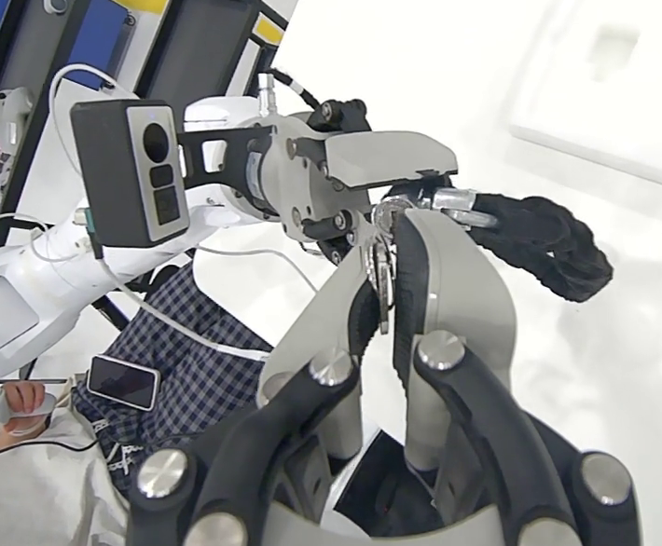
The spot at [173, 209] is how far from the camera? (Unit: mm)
228 millimetres
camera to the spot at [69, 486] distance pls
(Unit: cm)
78.3 centimetres
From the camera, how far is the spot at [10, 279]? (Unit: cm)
38.1 centimetres
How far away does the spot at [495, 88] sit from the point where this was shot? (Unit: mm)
478 millimetres
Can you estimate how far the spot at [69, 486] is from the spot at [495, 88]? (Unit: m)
0.877 metres
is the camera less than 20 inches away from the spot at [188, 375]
no
